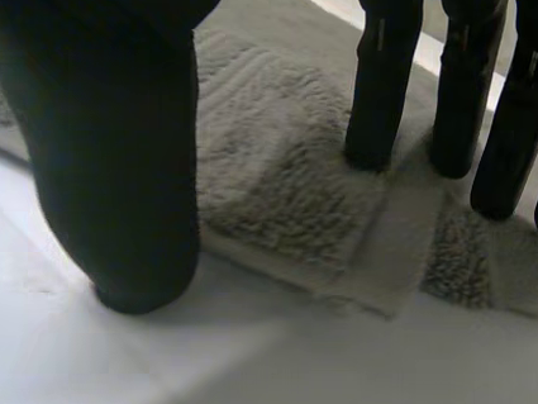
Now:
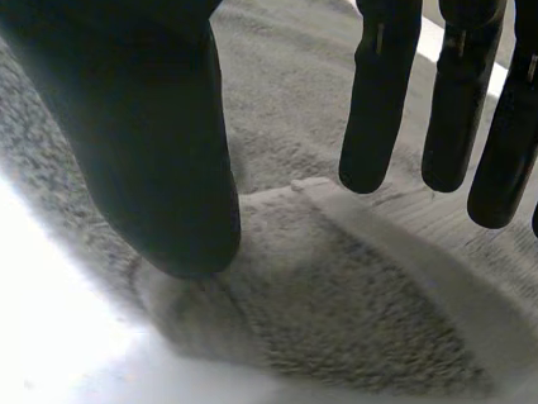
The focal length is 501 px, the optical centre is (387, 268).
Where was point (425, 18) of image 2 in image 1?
out of view
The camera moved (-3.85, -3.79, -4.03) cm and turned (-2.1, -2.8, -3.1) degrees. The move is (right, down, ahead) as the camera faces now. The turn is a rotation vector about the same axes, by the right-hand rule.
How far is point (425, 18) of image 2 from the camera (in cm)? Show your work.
In image 1: out of view, so can't triangulate
Depth by eye ≈ 66.4 cm
